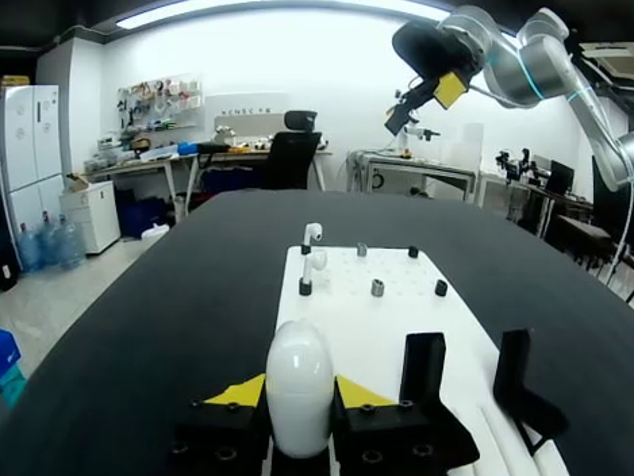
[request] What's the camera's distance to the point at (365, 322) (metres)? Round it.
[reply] Approximately 0.2 m.
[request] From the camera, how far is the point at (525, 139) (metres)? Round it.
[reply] The depth is 2.9 m.
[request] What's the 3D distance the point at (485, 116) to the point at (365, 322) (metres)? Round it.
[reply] Around 3.7 m, point to point.
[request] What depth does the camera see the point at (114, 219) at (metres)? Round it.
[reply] Somewhere near 2.3 m.
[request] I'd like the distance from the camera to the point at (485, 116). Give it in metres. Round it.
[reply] Looks like 2.8 m.
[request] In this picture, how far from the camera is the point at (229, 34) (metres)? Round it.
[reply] Close to 2.5 m.
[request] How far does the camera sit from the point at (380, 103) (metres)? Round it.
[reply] That's 2.8 m.
